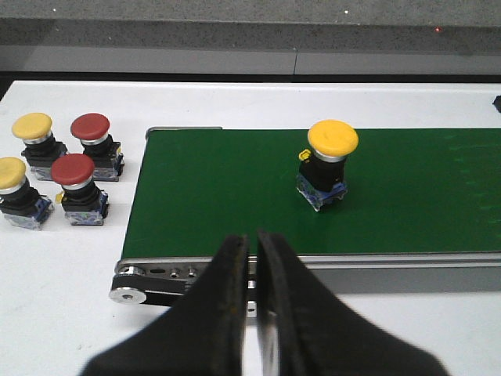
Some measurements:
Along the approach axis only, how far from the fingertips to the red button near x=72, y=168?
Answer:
9.4 in more.
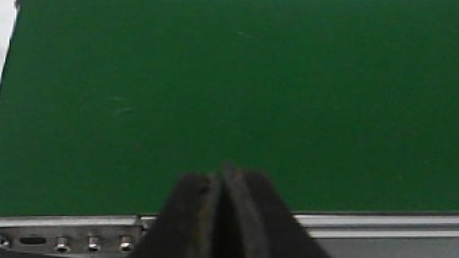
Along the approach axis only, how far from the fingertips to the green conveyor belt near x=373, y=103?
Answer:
8.9 in more.
